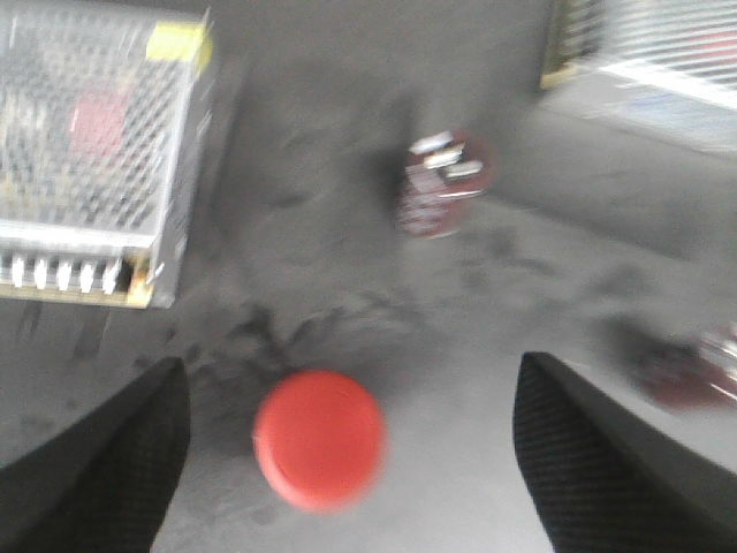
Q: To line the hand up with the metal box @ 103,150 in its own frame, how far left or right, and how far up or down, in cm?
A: Move the gripper 10.5 cm to the left and 2.3 cm up.
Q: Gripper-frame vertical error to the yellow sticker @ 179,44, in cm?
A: The gripper should go 6.4 cm up.
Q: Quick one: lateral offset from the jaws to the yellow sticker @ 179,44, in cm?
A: 7.8 cm to the left, roughly.
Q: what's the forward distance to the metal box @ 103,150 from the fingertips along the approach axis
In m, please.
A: The metal box @ 103,150: 0.142 m.
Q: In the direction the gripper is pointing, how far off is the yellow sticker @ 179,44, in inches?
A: Approximately 7.0 in.
